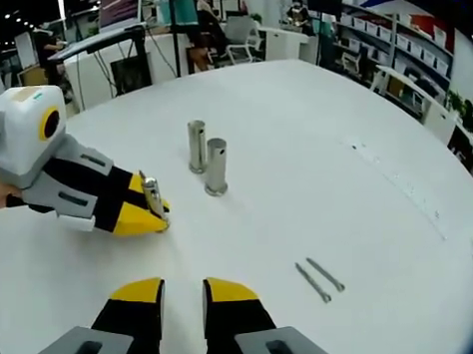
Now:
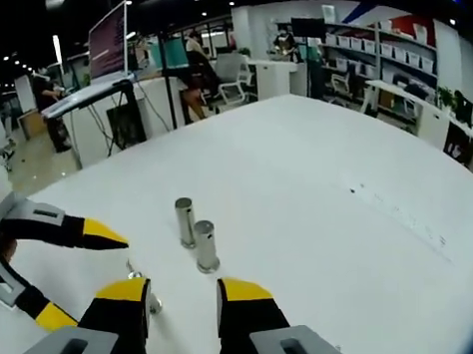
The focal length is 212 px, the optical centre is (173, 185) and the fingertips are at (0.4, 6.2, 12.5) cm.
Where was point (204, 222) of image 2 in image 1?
[216, 140]
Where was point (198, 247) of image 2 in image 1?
[206, 171]
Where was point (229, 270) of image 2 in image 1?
[236, 198]
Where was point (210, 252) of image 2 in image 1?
[219, 172]
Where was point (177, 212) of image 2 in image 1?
[189, 133]
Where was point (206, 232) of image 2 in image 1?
[219, 147]
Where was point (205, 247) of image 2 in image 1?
[215, 166]
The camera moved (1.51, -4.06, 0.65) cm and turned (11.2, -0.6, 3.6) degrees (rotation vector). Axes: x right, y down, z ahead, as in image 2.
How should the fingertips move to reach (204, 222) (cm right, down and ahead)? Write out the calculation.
Same point in image 1: (216, 140)
Lens distortion: small
With the camera's turn undone = (216, 140) rotated by (-11.2, 0.6, -3.6) degrees = (216, 179)
Parallax in y = 179 − 222 = -43 px
Pixels from centre = 179 − 185 = -6 px
Depth = (focal length × move down − pixels from centre × move ahead) ÷ parallax = (212 × (-4.06) − (-6) × 0.65) ÷ (-43) = (-860.72 − (-3.9)) ÷ (-43) = -856.82 ÷ (-43) = 19.9 cm
Right of the camera = (x − centre x) × depth ÷ focal length = (204 − 173) × 19.9 ÷ 212 = 2.9 cm
Down from the camera = (y − centre y) × depth ÷ focal length = (222 − 185) × 19.9 ÷ 212 = 3.5 cm
From the fingertips = (right, down, depth) − fingertips = (2.9, 3.5, 19.9) − (0.4, 6.2, 12.5) = (2.5, -2.7, 7.4) cm
Would closing now pinch that exact spot? no
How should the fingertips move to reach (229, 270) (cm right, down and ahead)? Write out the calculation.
Same point in image 1: (236, 198)
Lens distortion: too large to triangulate
Estimated depth ≈ 21.5 cm
Right of the camera ≈ 6.1 cm
Down from the camera ≈ 9.4 cm
From the fingertips = (right, down, depth) − fingertips = (6.1, 9.4, 21.5) − (0.4, 6.2, 12.5) = (5.7, 3.2, 9.0) cm
Would closing now pinch that exact spot? no
